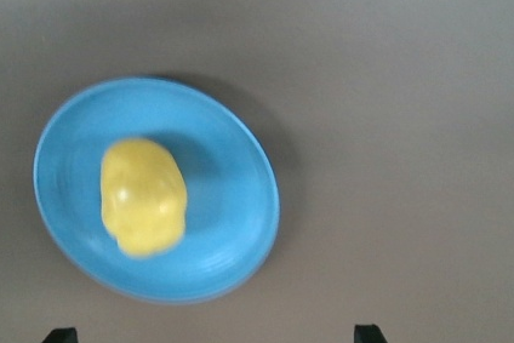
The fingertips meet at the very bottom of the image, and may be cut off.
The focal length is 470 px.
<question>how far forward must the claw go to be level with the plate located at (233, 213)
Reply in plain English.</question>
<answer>Along where the gripper points, the separation between its tips and the plate located at (233, 213) is 22.9 centimeters.</answer>
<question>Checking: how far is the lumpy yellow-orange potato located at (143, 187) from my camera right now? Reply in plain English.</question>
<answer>The distance from the camera to the lumpy yellow-orange potato located at (143, 187) comes out to 34.6 centimeters.</answer>
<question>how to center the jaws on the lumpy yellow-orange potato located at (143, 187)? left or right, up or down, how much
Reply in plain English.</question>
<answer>The planar move that aligns the end effector with the lumpy yellow-orange potato located at (143, 187) is 6.4 centimeters to the left and 2.1 centimeters up.</answer>
